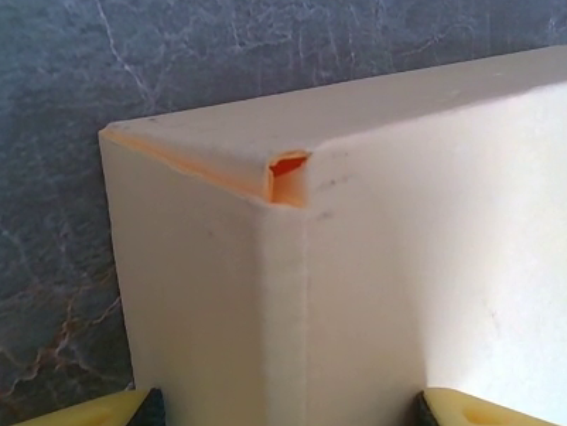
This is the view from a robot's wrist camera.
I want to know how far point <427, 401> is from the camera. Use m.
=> about 0.083 m
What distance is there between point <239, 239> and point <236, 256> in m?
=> about 0.002 m
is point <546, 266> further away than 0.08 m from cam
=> yes
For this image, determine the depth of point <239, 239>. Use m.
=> about 0.062 m
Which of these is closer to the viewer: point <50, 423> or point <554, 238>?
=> point <50, 423>
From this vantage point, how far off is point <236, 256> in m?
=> about 0.063 m
